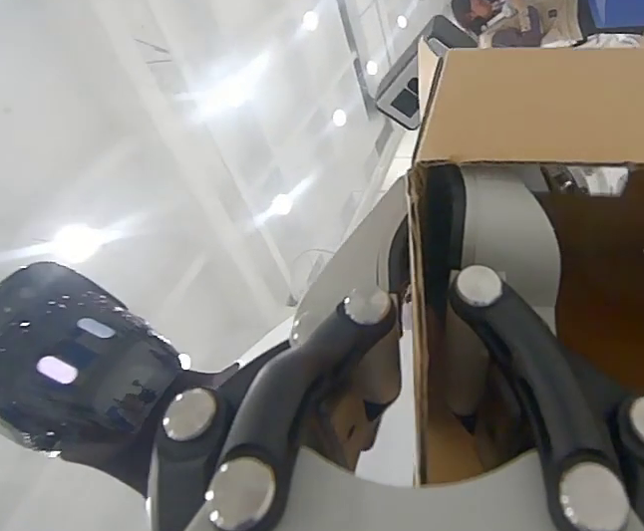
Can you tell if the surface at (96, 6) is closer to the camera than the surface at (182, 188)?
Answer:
yes
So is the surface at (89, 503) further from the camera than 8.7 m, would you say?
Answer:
no
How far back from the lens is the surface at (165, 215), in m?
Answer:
approx. 4.24 m
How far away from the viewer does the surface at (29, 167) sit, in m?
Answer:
approx. 3.54 m
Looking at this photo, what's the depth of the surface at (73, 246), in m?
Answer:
approx. 3.81 m
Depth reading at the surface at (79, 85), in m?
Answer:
approx. 3.66 m
